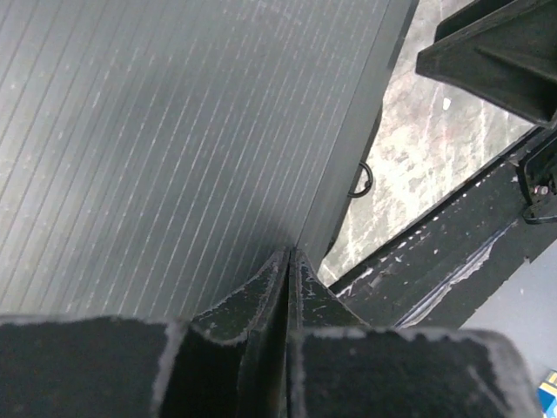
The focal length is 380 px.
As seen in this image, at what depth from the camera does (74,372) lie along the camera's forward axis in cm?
3.2

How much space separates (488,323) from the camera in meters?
0.37

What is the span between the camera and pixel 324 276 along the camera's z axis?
0.921ft

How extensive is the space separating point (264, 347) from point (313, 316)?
0.01m

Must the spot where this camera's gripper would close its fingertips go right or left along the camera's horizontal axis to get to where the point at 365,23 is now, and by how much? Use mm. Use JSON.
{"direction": "right", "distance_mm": 33}

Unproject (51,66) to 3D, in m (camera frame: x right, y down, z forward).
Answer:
(-0.064, -0.040, 0.110)

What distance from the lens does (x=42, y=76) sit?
0.360ft

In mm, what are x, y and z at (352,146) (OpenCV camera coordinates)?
(33, -28, 167)

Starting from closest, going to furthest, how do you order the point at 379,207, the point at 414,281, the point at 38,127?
the point at 38,127
the point at 379,207
the point at 414,281

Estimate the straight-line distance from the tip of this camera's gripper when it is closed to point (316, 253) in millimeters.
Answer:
22

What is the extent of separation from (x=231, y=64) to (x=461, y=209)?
279mm

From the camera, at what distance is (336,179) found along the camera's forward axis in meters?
0.17

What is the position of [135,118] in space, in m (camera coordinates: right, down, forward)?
(-0.045, -0.029, 0.122)

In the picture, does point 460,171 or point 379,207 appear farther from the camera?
point 460,171

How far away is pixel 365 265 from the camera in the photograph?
0.30 metres

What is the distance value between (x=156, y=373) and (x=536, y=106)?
0.719ft

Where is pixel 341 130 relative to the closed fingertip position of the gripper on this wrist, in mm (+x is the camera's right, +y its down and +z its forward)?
(23, -53, 12)

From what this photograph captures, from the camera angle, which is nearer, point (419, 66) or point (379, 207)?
point (419, 66)

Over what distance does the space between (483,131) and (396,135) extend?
106 mm

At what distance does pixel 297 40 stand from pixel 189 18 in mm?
41

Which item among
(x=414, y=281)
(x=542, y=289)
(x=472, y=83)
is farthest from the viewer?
(x=542, y=289)

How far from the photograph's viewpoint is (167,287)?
134mm

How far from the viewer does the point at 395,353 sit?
0.03 m

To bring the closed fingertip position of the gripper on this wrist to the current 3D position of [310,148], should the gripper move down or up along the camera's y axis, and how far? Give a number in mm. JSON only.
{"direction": "up", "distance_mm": 43}

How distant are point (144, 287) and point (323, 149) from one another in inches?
3.43

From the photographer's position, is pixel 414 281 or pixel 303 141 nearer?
pixel 303 141

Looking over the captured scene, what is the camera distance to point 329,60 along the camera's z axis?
0.15 meters
